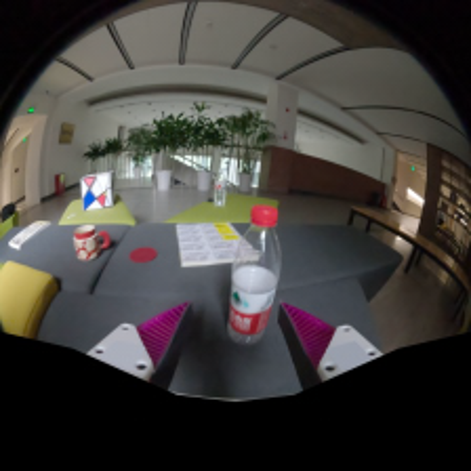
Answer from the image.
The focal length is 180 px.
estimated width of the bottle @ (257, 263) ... 63 millimeters
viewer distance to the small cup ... 410 millimeters
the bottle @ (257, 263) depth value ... 229 millimeters
